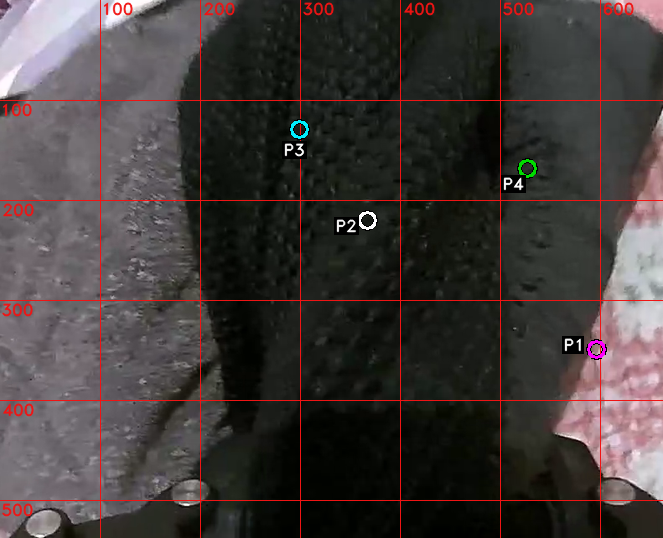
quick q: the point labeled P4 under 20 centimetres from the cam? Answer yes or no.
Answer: Yes
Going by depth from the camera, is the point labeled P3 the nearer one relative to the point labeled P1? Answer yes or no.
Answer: Yes
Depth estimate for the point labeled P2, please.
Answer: 9.4 centimetres
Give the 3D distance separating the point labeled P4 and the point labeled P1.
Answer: 7.0 centimetres
